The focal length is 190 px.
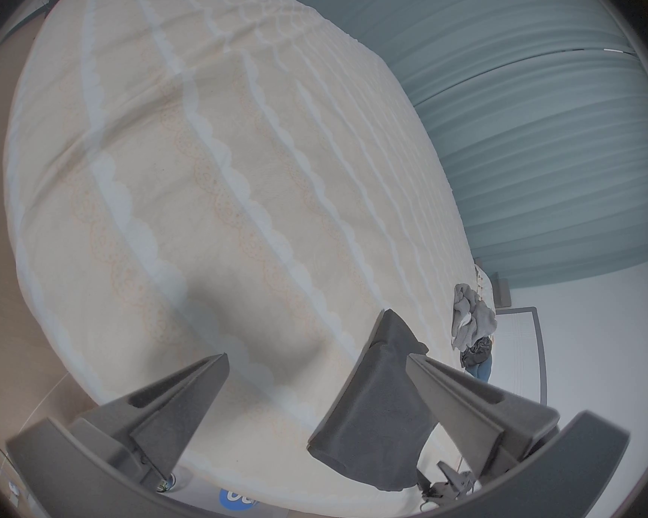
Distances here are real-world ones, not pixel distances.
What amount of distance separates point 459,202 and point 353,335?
1.587m

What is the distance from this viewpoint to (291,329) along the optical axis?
141 millimetres

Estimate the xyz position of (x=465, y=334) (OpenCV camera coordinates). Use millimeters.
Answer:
(401, 208, 455)

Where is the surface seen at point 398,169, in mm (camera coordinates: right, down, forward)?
(154, -186, 369)

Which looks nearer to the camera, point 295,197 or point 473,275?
point 295,197

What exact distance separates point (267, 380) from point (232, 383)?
0.025 m

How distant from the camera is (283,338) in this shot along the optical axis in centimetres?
13.5

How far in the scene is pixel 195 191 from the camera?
0.358ft

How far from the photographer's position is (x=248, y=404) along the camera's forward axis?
105 mm

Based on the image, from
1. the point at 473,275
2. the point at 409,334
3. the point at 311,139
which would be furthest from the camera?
the point at 473,275

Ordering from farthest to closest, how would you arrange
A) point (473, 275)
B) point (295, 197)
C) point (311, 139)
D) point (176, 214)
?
point (473, 275)
point (311, 139)
point (295, 197)
point (176, 214)

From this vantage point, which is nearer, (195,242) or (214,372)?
(214,372)

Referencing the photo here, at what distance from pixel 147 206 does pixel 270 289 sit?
0.319 feet

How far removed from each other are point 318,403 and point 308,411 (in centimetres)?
1.2

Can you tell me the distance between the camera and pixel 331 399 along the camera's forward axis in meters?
0.153

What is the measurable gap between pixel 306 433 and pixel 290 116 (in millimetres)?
309

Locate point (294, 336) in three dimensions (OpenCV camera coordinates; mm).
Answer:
(-23, 59, 142)

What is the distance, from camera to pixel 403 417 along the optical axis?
20.0 cm

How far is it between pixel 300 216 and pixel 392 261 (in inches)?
6.28

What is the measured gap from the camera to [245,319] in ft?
0.390

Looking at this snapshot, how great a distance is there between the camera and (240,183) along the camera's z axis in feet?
0.440

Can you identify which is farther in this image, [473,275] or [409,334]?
[473,275]

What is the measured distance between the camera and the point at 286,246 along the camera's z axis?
0.506ft
